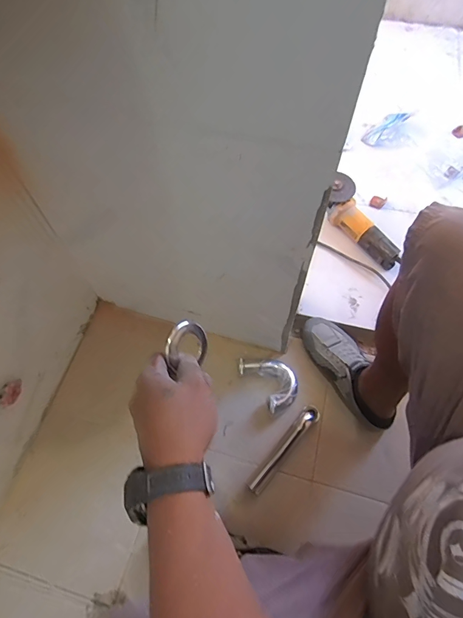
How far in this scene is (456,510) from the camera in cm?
26.3

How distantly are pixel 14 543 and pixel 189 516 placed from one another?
0.65 m

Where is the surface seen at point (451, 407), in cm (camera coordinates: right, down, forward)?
(25.3, 11.3, 42.8)

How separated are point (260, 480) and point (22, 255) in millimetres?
632

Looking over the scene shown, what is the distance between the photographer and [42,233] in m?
0.69

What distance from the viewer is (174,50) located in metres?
0.34

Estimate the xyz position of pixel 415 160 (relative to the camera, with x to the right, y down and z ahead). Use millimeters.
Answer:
(535, -431, 1078)

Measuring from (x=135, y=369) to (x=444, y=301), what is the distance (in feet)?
2.04

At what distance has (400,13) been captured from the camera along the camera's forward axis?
1538 mm

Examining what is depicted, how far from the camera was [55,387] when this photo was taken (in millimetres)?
824

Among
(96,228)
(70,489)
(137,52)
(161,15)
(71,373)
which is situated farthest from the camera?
(71,373)

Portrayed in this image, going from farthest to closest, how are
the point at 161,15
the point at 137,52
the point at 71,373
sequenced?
1. the point at 71,373
2. the point at 137,52
3. the point at 161,15

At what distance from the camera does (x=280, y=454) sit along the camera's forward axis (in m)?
0.78

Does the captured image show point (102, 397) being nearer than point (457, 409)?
No

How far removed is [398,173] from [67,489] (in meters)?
1.17

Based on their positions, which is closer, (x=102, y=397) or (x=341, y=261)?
(x=102, y=397)

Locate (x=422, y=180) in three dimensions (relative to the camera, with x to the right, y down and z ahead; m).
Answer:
(0.551, -0.371, 1.073)

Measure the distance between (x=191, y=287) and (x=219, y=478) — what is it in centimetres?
38.4

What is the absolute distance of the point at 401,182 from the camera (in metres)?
1.08

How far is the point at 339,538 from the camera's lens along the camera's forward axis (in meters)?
0.70

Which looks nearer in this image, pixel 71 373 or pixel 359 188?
pixel 71 373

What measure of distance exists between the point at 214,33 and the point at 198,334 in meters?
0.28

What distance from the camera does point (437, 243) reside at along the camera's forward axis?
16.94 inches
